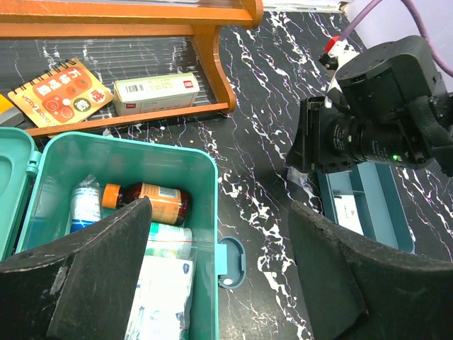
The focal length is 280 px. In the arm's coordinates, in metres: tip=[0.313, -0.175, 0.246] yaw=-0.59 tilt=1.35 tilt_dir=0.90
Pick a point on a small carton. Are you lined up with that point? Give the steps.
Small carton: at (156, 92)
Spot straight below the gripper: (166, 255)
Offset right in the picture ≈ -0.034 m
Offset up in the picture ≈ 0.213 m
Picture right, in the arm's axes = (cos(yaw), sin(yaw)) = (cos(-0.59), sin(-0.59)) = (0.831, -0.556)
Picture up, in the arm's axes = (-sin(yaw), cos(yaw)) = (0.556, 0.831)
Move = offset right · picture right + offset up · picture up = -0.034 · (0.831, -0.556) + 0.213 · (0.556, 0.831) = (0.090, 0.196) m
New position = tip + move = (0.313, -0.175) + (0.090, 0.196) = (0.403, 0.021) m
Distance to move = √(0.090² + 0.196²) = 0.216 m
Lined up (within 0.02 m)? 0.216 ≥ 0.02, so no
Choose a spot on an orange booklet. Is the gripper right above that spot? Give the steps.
Orange booklet: at (60, 88)
Spot straight below the gripper: (166, 255)
Offset right in the picture ≈ -0.158 m
Offset up in the picture ≈ 0.217 m
Picture right, in the arm's axes = (cos(yaw), sin(yaw)) = (cos(-0.59), sin(-0.59)) = (0.831, -0.556)
Picture up, in the arm's axes = (-sin(yaw), cos(yaw)) = (0.556, 0.831)
Move = offset right · picture right + offset up · picture up = -0.158 · (0.831, -0.556) + 0.217 · (0.556, 0.831) = (-0.011, 0.268) m
New position = tip + move = (0.313, -0.175) + (-0.011, 0.268) = (0.302, 0.093) m
Distance to move = √((-0.011)² + 0.268²) = 0.268 m
Lined up (within 0.02 m)? 0.268 ≥ 0.02, so no
